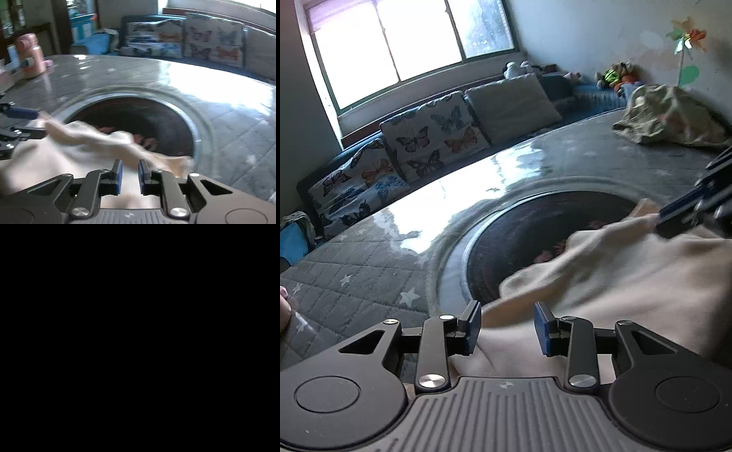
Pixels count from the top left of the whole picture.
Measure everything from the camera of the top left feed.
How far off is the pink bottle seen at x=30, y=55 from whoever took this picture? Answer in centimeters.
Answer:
43.7 centimeters
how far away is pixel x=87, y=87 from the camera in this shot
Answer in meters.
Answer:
0.388 meters
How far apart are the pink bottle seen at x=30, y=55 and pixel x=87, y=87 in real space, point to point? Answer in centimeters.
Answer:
26.5 centimeters
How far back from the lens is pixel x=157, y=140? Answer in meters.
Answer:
0.254 meters
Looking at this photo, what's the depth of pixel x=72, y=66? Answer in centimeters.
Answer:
52.1 centimeters
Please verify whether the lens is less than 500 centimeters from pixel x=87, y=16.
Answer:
yes
